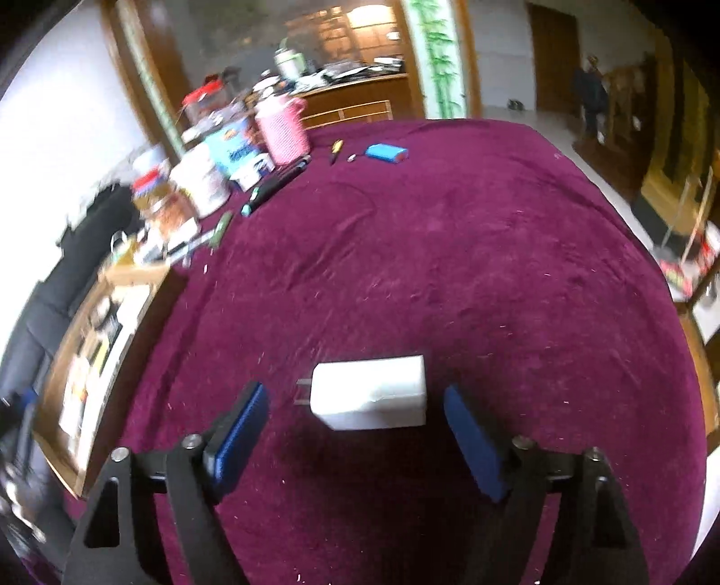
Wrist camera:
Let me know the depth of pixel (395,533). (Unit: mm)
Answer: About 117 mm
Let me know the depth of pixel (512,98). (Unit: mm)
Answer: About 2741 mm
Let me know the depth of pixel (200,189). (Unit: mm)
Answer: About 396 mm
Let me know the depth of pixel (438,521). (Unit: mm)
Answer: About 117 mm
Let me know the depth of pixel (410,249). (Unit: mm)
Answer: About 255 mm
